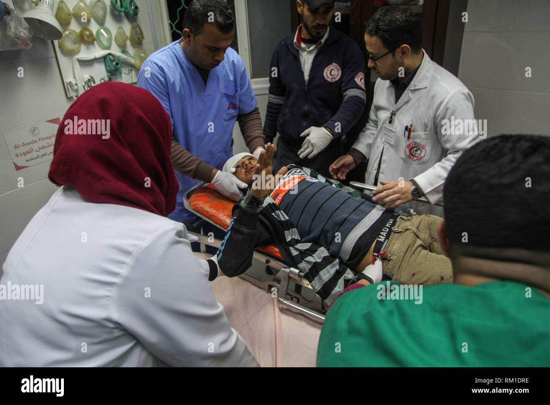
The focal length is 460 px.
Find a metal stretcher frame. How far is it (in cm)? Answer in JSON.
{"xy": [280, 267], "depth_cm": 153.9}
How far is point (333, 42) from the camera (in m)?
2.117
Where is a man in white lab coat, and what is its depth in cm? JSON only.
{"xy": [408, 117], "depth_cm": 173.9}
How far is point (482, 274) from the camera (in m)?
0.792
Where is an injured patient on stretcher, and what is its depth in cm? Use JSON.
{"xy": [325, 230], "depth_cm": 161.6}
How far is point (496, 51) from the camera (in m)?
1.977
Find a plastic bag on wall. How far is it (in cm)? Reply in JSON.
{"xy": [18, 29], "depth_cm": 175.9}
